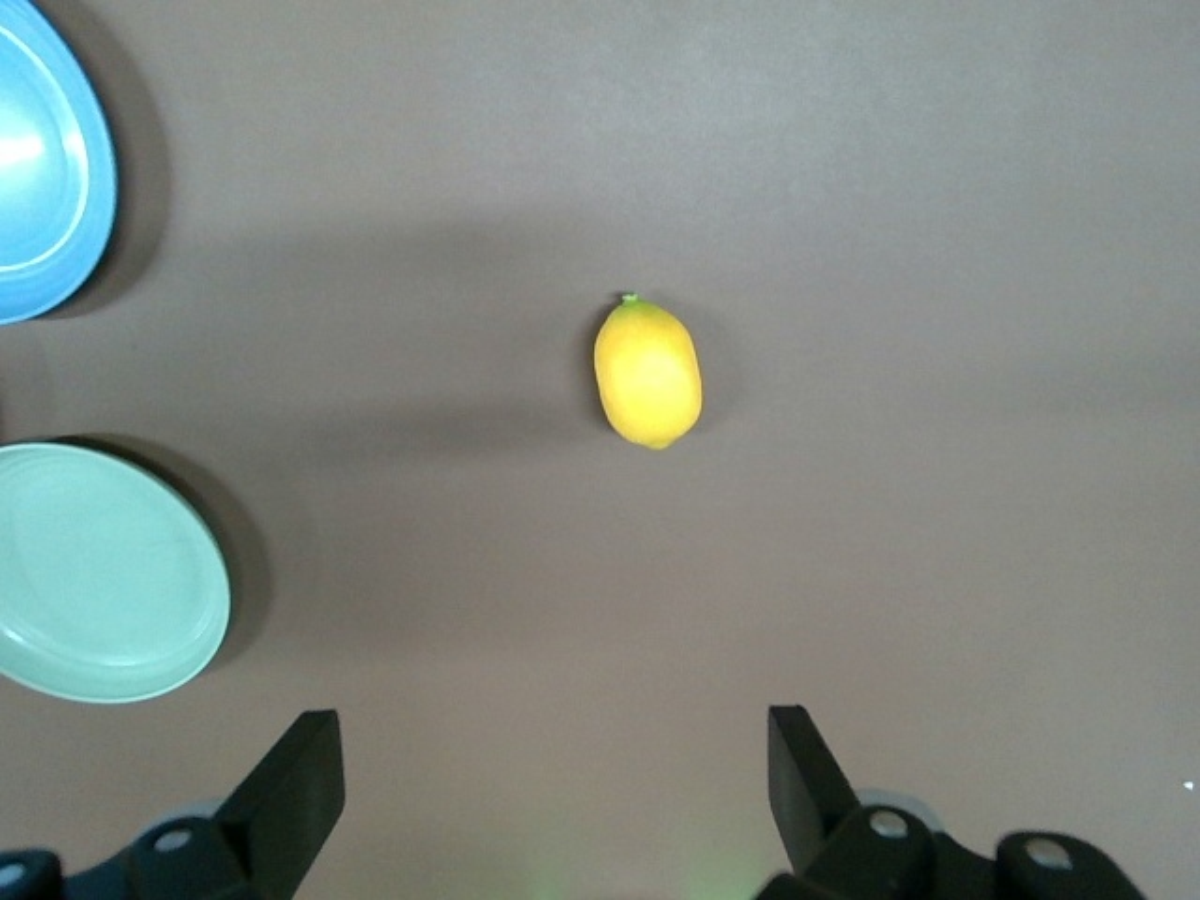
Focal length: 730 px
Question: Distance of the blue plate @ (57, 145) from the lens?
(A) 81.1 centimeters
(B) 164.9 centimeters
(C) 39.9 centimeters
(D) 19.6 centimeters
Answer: C

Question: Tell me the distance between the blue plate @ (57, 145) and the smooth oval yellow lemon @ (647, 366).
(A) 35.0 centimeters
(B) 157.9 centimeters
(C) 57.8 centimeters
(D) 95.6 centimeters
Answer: A

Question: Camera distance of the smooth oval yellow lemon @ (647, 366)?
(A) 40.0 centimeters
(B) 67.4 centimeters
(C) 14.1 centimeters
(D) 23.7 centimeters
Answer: A

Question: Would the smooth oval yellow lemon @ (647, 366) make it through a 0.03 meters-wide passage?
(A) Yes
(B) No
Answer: B

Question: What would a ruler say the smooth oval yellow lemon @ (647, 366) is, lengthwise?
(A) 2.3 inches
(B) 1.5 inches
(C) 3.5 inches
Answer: C

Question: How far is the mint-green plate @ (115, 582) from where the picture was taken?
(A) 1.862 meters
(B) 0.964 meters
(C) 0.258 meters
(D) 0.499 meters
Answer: D

